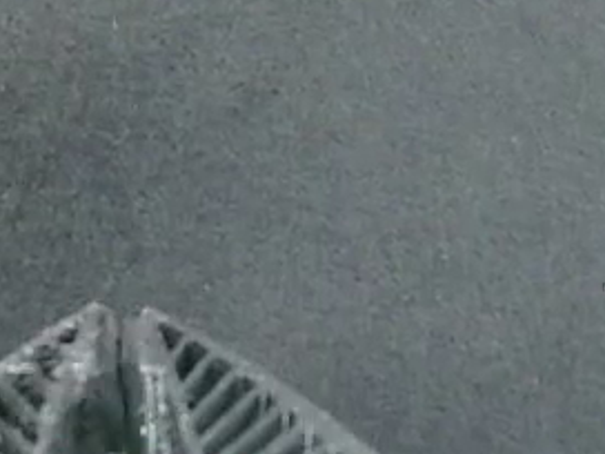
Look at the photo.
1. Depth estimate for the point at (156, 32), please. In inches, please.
approximately 9.6 inches
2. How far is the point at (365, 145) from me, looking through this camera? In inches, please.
approximately 9.8 inches
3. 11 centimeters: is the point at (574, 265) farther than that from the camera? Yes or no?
yes
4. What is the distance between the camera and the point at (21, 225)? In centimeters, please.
approximately 21.1 centimeters
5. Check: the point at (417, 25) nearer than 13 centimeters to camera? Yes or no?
no
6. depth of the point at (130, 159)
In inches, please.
approximately 8.9 inches
